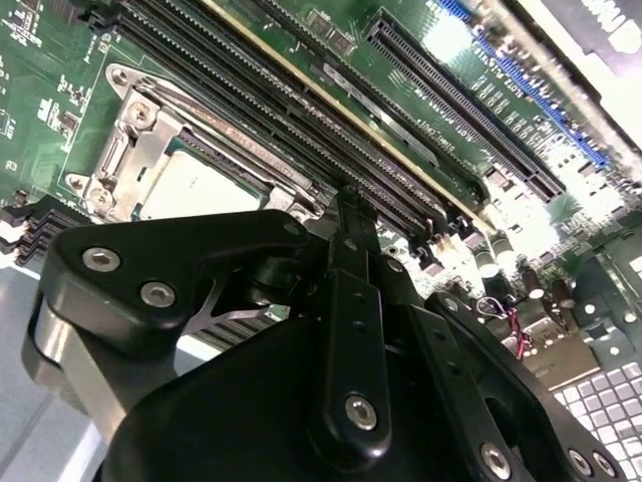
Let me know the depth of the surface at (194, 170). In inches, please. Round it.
6 in
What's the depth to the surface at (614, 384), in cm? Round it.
15 cm
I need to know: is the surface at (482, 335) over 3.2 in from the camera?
yep
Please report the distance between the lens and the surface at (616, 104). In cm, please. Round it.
6 cm
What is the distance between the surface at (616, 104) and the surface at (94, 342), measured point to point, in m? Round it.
0.10 m
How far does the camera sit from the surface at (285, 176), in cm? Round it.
16 cm
